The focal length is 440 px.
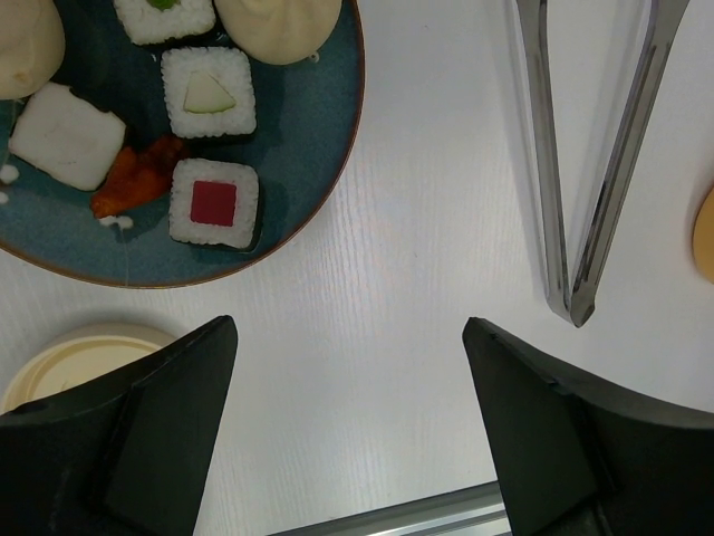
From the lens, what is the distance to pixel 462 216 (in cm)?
28.8

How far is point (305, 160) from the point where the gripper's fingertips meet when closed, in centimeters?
11.8

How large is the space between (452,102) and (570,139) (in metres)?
0.090

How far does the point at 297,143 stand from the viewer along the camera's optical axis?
23.2 cm

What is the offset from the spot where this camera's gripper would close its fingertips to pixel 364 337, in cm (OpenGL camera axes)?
(0.6, -2.6, -15.1)

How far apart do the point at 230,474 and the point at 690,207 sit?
1.306 feet

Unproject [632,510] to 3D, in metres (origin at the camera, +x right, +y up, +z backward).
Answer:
(0.042, -0.036, -0.066)

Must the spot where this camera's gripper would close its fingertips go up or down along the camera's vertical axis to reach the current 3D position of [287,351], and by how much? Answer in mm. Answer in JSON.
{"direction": "down", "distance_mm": 33}

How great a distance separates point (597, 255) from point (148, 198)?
288mm

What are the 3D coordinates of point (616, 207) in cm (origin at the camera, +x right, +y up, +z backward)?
(17.6, 4.4, -29.4)

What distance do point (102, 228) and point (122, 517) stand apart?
181 millimetres

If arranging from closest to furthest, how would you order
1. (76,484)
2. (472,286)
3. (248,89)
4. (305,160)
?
(76,484) < (248,89) < (305,160) < (472,286)

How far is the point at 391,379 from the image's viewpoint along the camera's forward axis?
317 millimetres

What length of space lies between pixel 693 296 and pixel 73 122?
1.477 ft

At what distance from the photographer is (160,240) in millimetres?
229

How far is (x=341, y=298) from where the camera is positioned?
287mm

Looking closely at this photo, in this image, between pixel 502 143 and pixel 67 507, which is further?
pixel 502 143

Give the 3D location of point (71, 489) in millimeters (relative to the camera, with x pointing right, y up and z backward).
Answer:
(-43, -33, -65)

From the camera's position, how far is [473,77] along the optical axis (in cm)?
26.0

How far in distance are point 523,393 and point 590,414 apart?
0.029 meters

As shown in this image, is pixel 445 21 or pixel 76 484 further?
pixel 445 21

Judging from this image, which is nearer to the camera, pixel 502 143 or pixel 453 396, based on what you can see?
pixel 502 143

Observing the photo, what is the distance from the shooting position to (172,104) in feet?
0.652

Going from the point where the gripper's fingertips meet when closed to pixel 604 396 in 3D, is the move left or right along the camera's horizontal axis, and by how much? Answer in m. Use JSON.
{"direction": "right", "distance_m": 0.048}

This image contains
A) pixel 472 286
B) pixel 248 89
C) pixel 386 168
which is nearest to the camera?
pixel 248 89

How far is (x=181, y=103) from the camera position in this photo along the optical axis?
0.654ft

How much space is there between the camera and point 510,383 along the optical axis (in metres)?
0.111
